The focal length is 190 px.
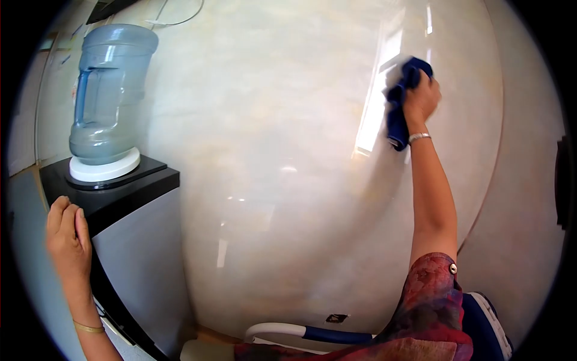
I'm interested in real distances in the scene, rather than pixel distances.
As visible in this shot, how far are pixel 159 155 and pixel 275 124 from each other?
32.3cm

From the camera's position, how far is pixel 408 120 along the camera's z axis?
0.29m

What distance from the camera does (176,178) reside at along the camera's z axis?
365 mm

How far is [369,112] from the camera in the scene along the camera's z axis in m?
0.34

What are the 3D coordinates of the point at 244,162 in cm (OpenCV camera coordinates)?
(-9.7, -4.4, 40.1)

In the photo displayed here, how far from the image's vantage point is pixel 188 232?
0.47m

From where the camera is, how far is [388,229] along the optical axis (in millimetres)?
427

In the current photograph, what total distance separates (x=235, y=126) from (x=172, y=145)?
0.600ft

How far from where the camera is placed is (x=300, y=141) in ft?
1.23

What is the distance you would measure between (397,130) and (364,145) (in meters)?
0.08

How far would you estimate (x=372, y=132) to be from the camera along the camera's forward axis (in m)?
0.36

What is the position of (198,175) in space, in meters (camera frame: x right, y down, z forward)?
(-0.220, -0.018, 0.418)

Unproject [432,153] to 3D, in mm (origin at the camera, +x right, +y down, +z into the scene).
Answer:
(248, -49, 246)

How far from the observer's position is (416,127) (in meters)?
0.28

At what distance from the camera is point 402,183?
39.0cm

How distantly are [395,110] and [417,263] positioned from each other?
0.29 meters
